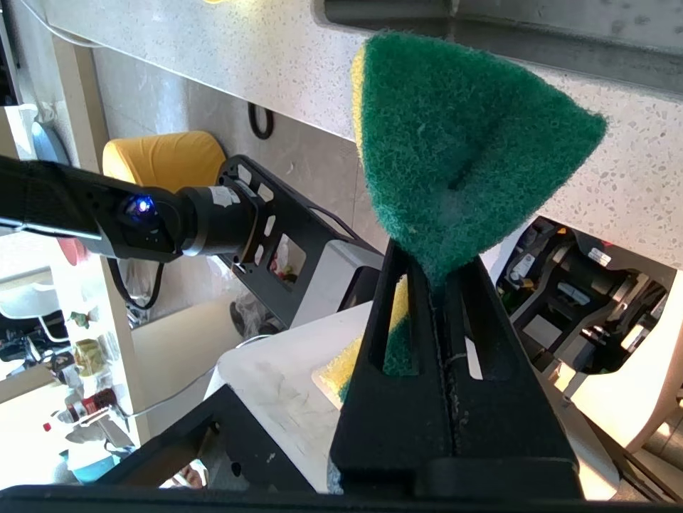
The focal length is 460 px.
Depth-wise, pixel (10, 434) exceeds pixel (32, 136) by 230 centimeters.
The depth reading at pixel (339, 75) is 45 centimeters.
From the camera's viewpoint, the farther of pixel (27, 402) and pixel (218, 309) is pixel (27, 402).
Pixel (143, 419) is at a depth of 164 centimeters.
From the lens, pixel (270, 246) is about 61 centimeters away.
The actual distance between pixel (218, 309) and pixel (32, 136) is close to 113 centimeters.
